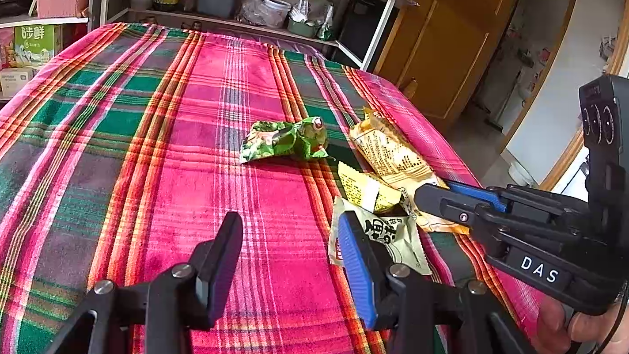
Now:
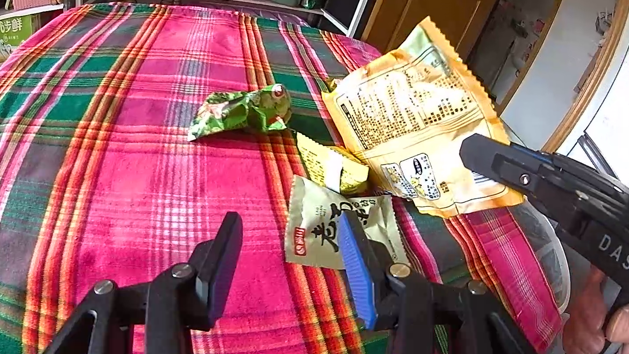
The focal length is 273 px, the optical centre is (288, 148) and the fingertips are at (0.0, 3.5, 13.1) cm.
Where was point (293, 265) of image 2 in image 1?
[336, 271]
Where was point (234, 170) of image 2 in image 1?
[282, 190]
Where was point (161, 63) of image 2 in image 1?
[204, 89]
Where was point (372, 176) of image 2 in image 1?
[399, 199]
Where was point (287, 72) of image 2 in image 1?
[317, 105]
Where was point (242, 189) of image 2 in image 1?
[290, 207]
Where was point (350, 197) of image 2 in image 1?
[382, 216]
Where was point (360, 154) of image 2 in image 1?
[386, 180]
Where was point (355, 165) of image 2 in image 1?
[390, 190]
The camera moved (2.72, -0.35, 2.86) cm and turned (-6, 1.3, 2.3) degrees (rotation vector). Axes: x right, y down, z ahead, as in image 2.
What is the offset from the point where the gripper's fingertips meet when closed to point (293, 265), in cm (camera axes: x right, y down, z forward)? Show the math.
Match in image 1: (336, 271)
Lens distortion: too large to triangulate
Depth: about 13.8 cm
Right of the camera: about 0.2 cm
Down from the camera: about 6.4 cm
From the fingertips = (right, down, depth) - fingertips = (0.2, 6.4, 13.8) - (0.0, 3.5, 13.1) = (0.2, 2.9, 0.7) cm
Between the fingers? no
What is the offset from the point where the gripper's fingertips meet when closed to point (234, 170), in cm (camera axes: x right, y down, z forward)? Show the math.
Match in image 1: (282, 190)
Lens distortion: small
Without the rotation = (282, 190) rotated by (6, -1.3, -2.3) degrees = (277, 161)
Disparity in x = 277 - 234 = 43 px
Pixels from centre = 277 - 288 = -11 px
Depth = (focal length * move right - pixels from centre * move ahead) / disparity = (273 * 2.72 - (-11) * 2.86) / 43 = (742.56 - (-31.46)) / 43 = 774.02 / 43 = 18.0 cm
Right of the camera = (x - centre x) * depth / focal length = (234 - 288) * 18.0 / 273 = -3.6 cm
Down from the camera = (y - centre y) * depth / focal length = (170 - 148) * 18.0 / 273 = 1.5 cm
From the fingertips = (right, down, depth) - fingertips = (-3.6, 1.5, 18.0) - (0.0, 3.5, 13.1) = (-3.6, -2.0, 4.9) cm
Between the fingers? no
